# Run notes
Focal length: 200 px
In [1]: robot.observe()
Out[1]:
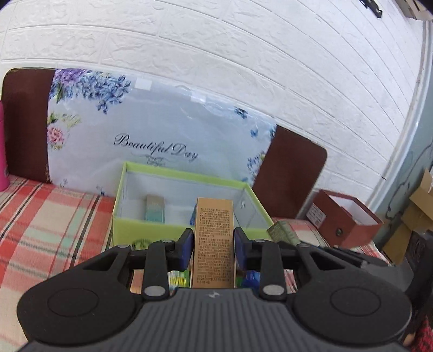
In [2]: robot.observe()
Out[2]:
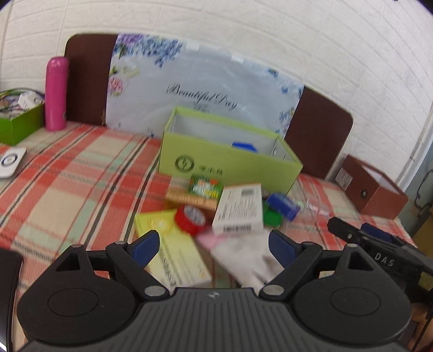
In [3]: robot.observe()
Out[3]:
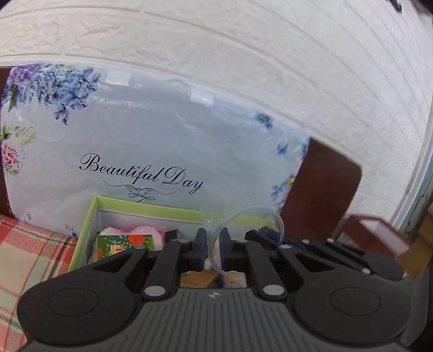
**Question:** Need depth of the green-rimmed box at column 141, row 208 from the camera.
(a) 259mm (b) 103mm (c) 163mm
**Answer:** (a)

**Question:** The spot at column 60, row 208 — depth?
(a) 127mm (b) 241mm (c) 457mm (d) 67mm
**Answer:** (b)

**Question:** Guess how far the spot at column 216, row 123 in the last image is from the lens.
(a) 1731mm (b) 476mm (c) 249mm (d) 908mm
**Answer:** (c)

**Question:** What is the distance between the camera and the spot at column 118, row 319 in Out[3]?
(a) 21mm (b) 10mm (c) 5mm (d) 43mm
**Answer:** (d)

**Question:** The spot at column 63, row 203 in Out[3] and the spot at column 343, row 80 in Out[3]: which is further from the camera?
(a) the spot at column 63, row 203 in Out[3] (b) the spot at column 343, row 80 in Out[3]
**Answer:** (b)

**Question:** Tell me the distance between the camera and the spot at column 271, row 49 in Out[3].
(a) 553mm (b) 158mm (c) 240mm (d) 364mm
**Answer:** (c)

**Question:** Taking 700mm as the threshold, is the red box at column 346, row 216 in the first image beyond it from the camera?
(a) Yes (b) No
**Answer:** (b)

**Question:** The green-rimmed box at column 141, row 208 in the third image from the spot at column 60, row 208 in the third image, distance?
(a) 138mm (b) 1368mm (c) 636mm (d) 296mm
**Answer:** (a)

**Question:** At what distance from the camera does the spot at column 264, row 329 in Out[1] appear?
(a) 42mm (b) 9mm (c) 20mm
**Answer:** (a)

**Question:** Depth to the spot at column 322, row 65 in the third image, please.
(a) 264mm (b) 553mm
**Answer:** (a)

